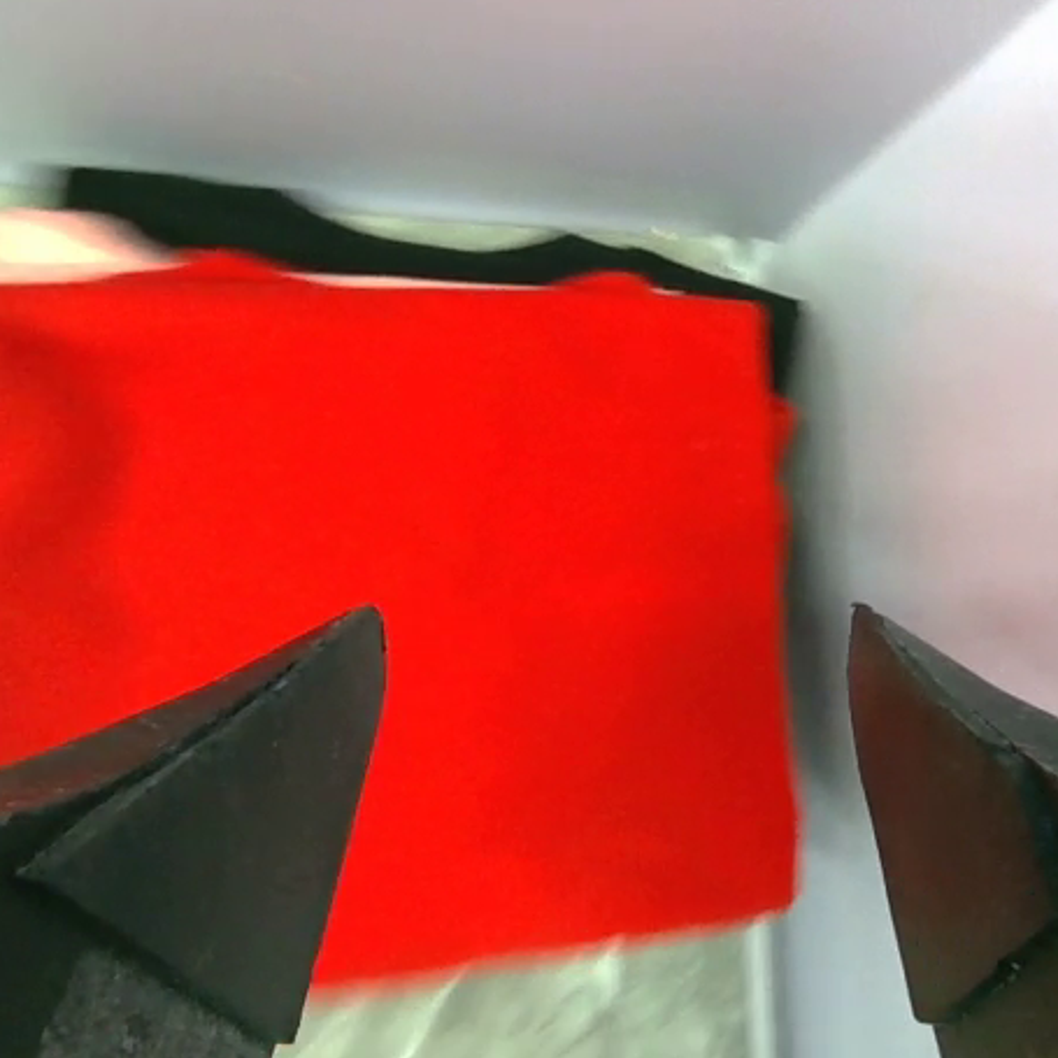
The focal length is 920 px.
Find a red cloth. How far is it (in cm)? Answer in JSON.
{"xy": [231, 452], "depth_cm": 26.1}
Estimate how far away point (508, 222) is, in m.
0.374
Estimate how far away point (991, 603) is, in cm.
27.5
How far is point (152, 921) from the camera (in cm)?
8.1
